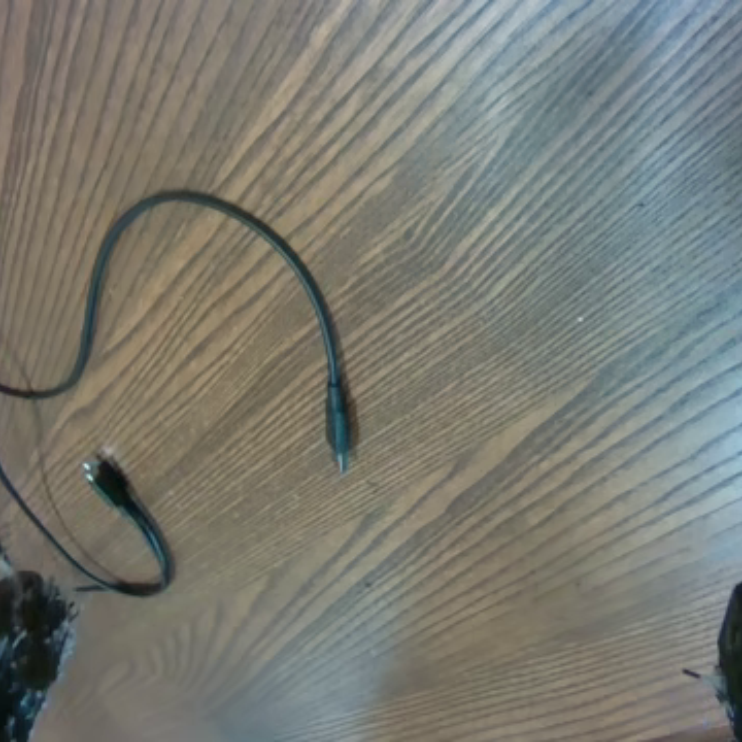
Quick check: fingertips to the small connector seen at 334,413, along the approach axis, how far? [cm] Roughly is fine. Answer in a sentence. The along-axis distance from the fingertips to the small connector seen at 334,413 works out to 21 centimeters.
Need the left-right offset of the small connector seen at 334,413 wrt the fingertips. [cm] Roughly is fine. Answer in a sentence. The left/right displacement of the small connector seen at 334,413 relative to the tool tip is 3 centimeters left.
